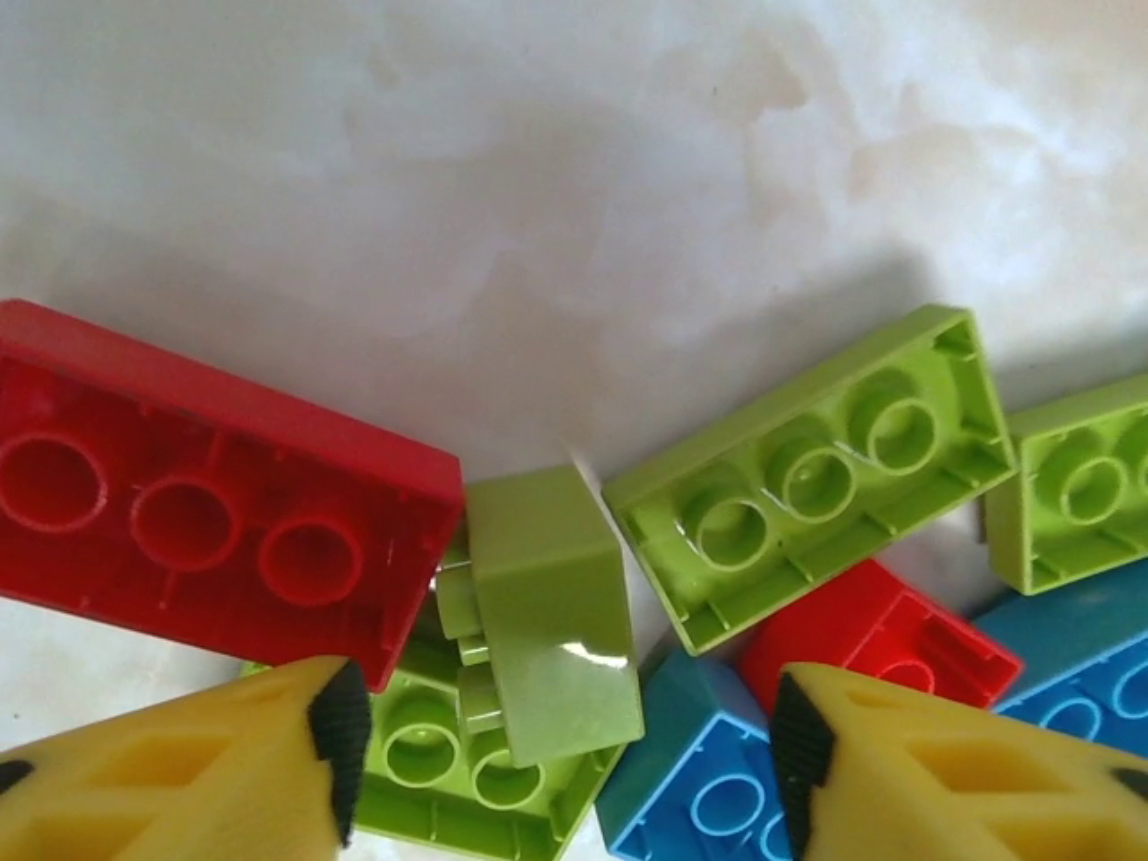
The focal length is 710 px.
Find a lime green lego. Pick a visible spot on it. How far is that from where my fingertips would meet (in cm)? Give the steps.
Where the fingertips would meet: at (568, 694), depth: about 9.4 cm
Lime green lego: at (531, 578), depth: about 9.3 cm
Forward = object depth - fingertip depth = 9.3 - 9.4 = -0.1 cm
Right of the fingertips: about -0.5 cm
Down from the fingertips: about -1.5 cm
Total distance = sqrt(forward^2 + right^2 + down^2) = sqrt((-0.1)^2 + (-0.5)^2 + (-1.5)^2) = 1.6 cm
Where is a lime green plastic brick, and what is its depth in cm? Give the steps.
Pixel: (756, 510)
Edge pixels: (647, 572), (988, 380)
Apparent span = sqrt((988 - 647)^2 + (572 - 380)^2) = 391 px
Real span: about 6.4 cm
Distance = focal length * real span / apparent span = 710 * 6.4 / 391 = 11.6 cm
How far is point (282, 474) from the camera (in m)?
0.093
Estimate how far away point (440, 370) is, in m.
0.111
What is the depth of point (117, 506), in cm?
9.1
